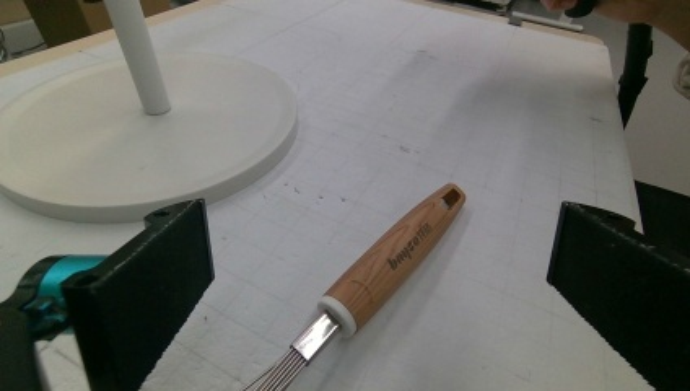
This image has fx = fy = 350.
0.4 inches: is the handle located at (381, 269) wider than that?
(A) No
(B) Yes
B
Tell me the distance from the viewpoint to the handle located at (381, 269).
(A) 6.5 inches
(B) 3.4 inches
A
